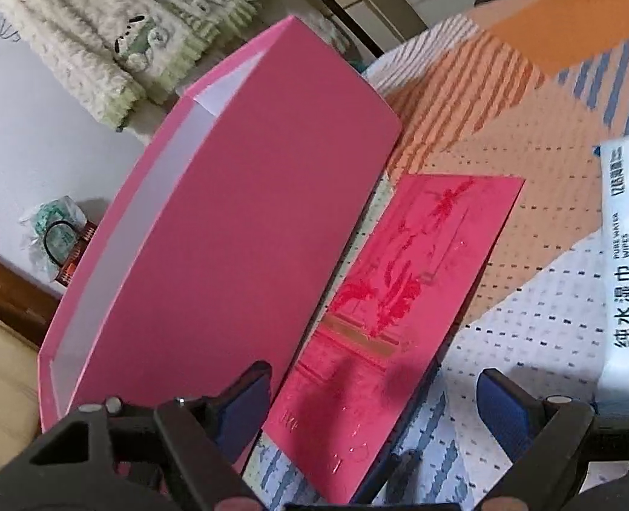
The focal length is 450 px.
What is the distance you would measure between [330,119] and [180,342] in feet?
0.51

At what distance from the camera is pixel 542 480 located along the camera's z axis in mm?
56

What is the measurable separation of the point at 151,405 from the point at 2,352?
1.36 m

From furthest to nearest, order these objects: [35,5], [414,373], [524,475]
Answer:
1. [35,5]
2. [414,373]
3. [524,475]

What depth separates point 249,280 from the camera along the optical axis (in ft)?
0.79

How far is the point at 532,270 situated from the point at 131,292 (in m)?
0.18

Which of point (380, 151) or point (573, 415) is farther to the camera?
point (380, 151)

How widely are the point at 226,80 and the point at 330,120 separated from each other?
0.14 meters

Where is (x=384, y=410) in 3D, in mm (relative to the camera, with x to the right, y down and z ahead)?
(30, 68, 189)

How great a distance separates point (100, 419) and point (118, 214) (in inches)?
13.22

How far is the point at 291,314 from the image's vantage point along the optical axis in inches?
10.16

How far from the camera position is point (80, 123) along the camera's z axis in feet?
4.50

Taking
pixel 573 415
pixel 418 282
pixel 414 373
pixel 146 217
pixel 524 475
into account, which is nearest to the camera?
pixel 524 475

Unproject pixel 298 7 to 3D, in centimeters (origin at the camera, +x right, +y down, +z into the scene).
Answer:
(-6.1, -66.3, 108.0)

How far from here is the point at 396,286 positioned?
0.739 feet

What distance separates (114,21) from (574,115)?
3.181 ft

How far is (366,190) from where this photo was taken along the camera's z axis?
0.936ft

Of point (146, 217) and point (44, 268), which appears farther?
point (44, 268)

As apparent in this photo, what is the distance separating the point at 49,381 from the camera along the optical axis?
30.2 cm

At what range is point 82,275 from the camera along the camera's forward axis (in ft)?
1.20

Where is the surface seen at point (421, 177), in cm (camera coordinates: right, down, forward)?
(6.2, -4.6, 26.0)

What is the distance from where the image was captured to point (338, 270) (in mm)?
275

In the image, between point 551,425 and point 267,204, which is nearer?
point 551,425
